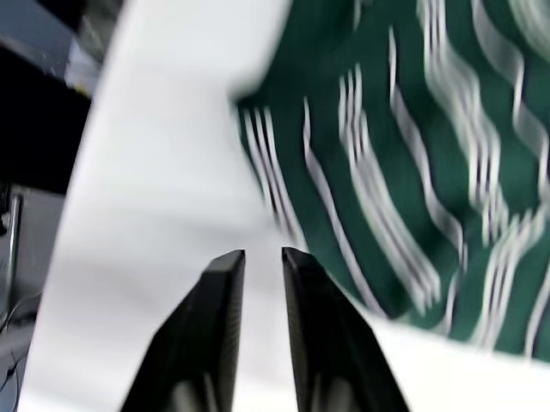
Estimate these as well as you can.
[INFO] depth of the point at (204, 294): 6.7 cm.
[INFO] the point at (226, 257) observed depth: 8.5 cm.
[INFO] the point at (289, 285) distance from viewpoint: 8.1 cm.
